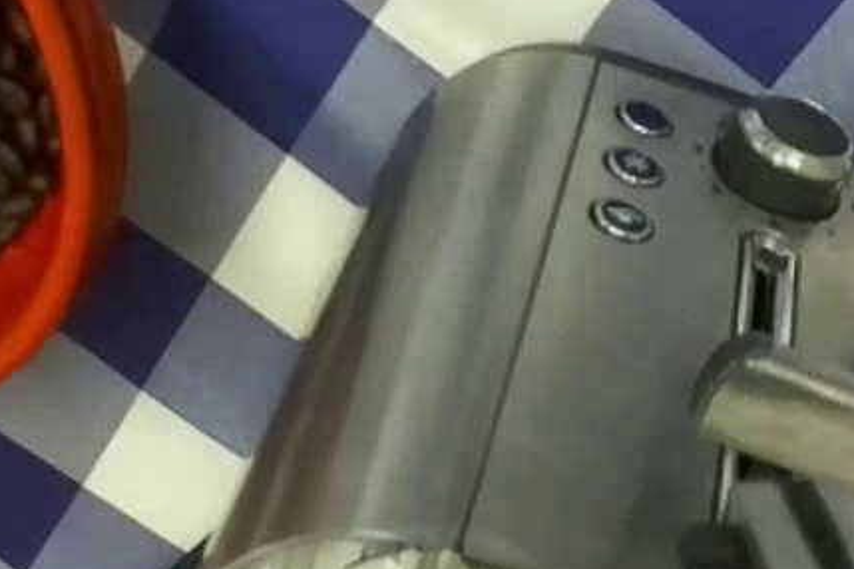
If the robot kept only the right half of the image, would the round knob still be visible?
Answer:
yes
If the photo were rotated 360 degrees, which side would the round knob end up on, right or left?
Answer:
right
